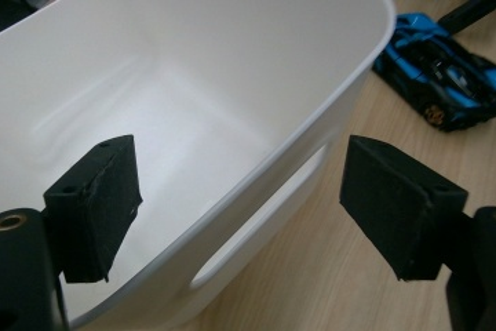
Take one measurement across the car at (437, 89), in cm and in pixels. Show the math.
Actual span ≈ 6.2 cm
Edge pixels: (421, 114), (465, 49)
Span in the image = √((465 − 421)² + (114 − 49)²) = 78 px
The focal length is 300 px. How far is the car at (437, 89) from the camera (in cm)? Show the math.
Depth = focal length × actual span ÷ span in the image = 300 × 6.2 ÷ 78 = 23.8 cm
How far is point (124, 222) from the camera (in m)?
0.091
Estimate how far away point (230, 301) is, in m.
0.204
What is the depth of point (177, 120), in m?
0.267
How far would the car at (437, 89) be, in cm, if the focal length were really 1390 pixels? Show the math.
Depth = focal length × actual span ÷ span in the image = 1390 × 6.2 ÷ 78 = 110.5 cm
